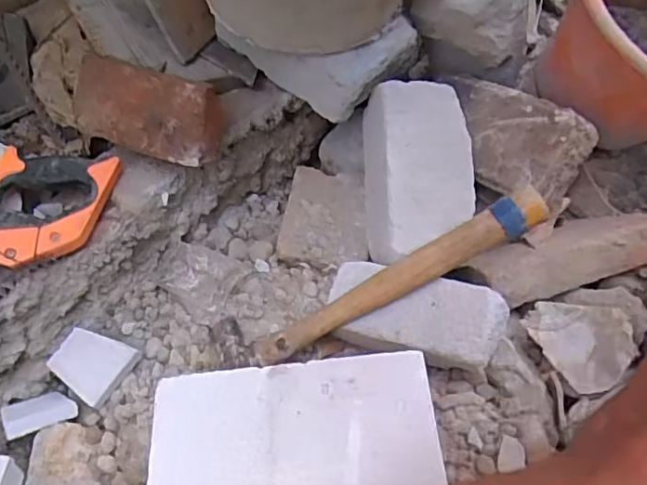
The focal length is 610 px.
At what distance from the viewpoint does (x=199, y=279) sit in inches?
25.78

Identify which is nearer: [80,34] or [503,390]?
[503,390]

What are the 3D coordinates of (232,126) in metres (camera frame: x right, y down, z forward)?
(-0.097, -0.124, 0.643)

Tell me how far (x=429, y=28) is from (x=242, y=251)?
32.1 cm

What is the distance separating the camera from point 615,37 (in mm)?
599

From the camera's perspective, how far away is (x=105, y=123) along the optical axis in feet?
1.946

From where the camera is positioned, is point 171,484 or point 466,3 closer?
point 171,484

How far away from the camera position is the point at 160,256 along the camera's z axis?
66.9 cm

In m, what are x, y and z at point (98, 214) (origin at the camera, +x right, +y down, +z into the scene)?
(-0.221, -0.028, 0.583)

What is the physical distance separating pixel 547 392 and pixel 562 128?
0.850ft

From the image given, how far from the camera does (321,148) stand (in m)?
0.767

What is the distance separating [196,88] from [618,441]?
1.441ft

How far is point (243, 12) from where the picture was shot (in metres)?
0.549

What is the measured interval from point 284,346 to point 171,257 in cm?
17.0

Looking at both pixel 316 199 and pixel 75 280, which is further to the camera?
pixel 316 199

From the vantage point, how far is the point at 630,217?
2.240 feet

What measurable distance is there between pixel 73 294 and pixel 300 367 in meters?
0.280

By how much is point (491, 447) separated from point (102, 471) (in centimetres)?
36.6

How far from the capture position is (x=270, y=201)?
0.735 m

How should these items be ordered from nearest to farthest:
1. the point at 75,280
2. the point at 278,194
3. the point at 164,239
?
the point at 75,280
the point at 164,239
the point at 278,194

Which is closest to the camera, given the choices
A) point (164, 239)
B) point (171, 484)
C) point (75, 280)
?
point (171, 484)

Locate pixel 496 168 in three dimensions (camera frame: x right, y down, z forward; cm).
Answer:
(18.3, -7.8, 65.6)

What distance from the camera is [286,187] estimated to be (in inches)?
30.08
